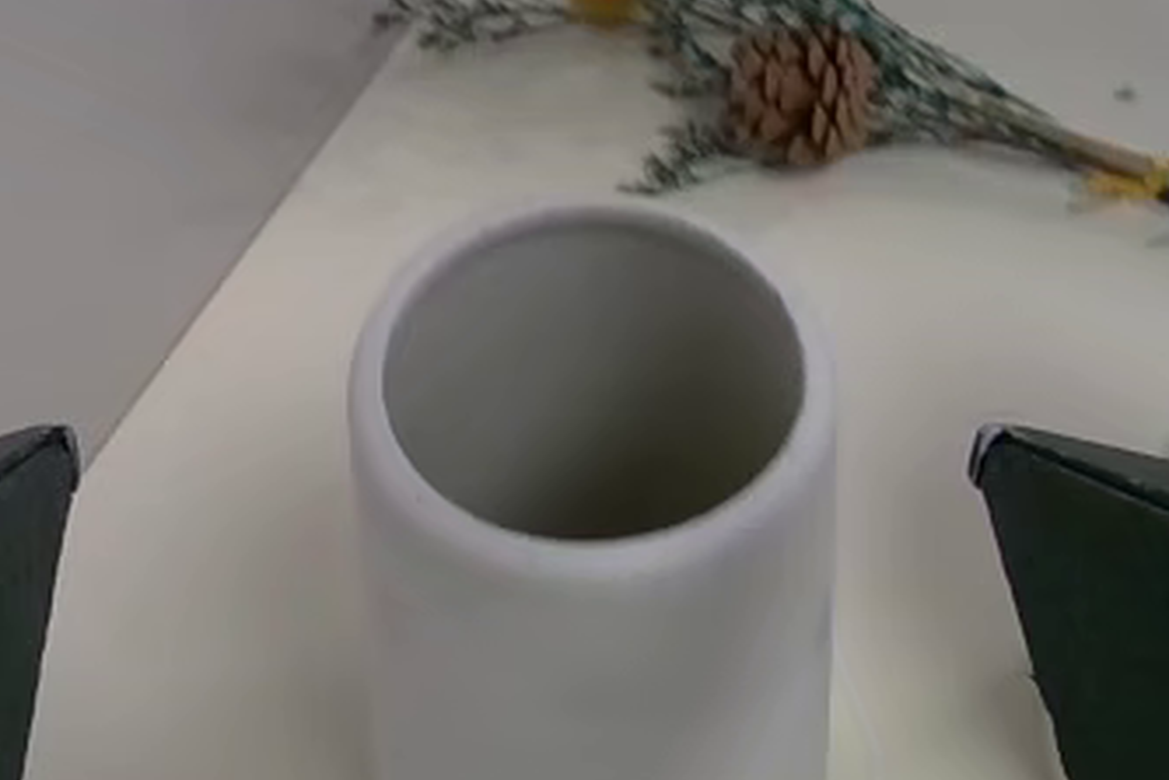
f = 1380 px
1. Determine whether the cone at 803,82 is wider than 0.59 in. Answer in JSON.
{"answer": true}
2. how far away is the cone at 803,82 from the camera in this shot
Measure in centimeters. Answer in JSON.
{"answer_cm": 33.8}
